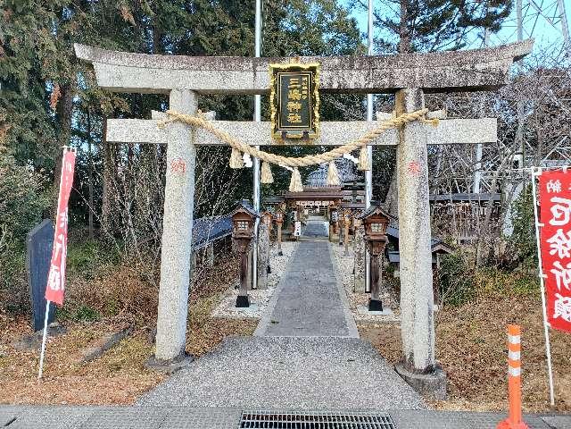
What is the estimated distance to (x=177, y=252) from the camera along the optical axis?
213 inches

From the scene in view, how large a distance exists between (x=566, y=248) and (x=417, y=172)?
1.82 metres

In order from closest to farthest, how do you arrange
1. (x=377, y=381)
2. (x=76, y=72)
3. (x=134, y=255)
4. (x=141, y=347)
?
(x=377, y=381) → (x=141, y=347) → (x=134, y=255) → (x=76, y=72)

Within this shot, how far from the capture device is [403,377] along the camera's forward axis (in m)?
5.21

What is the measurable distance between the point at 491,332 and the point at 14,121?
43.6 ft

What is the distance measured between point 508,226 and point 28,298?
12.1m

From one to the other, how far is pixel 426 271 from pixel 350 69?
2.74 meters

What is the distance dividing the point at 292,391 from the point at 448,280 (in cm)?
660

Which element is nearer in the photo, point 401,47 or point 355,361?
point 355,361

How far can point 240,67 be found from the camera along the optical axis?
5410 mm

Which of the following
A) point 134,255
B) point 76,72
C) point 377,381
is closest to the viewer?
point 377,381

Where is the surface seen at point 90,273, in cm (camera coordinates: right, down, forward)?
(-489, 149, 1039)

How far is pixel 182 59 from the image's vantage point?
213 inches

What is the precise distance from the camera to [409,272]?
17.0ft

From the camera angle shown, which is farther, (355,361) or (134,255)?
(134,255)

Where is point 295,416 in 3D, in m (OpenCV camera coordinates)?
(0.10, 2.04, 4.20)

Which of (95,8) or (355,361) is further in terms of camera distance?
(95,8)

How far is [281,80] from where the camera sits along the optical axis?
17.4 ft

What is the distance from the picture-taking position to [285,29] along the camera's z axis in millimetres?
17641

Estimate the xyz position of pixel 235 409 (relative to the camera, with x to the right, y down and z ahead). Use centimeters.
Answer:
(-51, 202, 429)

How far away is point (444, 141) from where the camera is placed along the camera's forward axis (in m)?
5.22

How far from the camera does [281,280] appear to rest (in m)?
13.6

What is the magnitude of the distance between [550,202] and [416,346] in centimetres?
231
